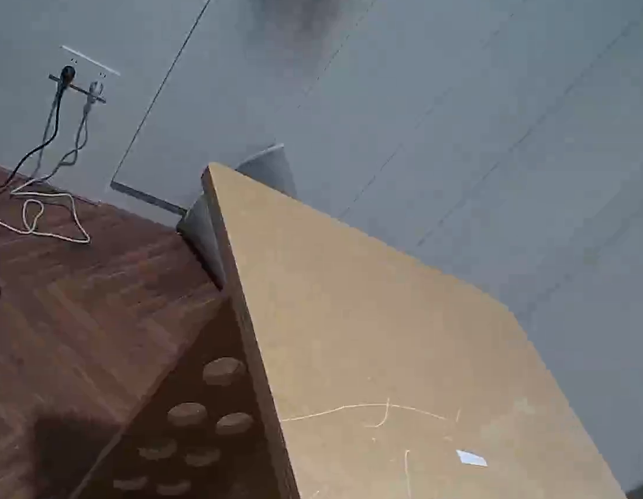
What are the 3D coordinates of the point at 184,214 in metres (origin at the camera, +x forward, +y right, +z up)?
(1.977, -0.468, 0.136)

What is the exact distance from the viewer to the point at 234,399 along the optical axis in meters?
0.824

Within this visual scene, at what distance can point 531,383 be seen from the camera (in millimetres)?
792

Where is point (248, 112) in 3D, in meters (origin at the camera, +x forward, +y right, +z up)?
(1.811, -0.217, 0.427)

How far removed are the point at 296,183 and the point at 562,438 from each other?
1457mm

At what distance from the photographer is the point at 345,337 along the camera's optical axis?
55.4cm

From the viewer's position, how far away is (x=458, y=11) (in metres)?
1.789

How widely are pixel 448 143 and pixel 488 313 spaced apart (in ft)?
4.289

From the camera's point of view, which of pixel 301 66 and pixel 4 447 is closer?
pixel 4 447

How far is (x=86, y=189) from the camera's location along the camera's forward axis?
181.6 cm

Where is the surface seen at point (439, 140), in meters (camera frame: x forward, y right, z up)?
(2.082, 0.409, 0.383)

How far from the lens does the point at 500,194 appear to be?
2.186 metres

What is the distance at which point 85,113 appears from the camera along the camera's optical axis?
165.6cm

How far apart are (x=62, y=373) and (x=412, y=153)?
4.569ft

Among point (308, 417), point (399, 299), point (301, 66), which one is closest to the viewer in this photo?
point (308, 417)

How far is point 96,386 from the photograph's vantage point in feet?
4.091

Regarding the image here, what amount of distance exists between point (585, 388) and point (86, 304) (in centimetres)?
158.3

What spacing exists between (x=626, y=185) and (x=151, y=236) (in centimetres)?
152.9

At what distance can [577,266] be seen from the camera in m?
2.057

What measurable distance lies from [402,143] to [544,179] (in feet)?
1.674

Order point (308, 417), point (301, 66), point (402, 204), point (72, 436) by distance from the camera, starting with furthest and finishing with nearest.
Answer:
point (402, 204), point (301, 66), point (72, 436), point (308, 417)

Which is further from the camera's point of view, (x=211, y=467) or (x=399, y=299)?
(x=211, y=467)

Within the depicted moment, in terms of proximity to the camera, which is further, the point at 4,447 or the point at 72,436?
the point at 72,436
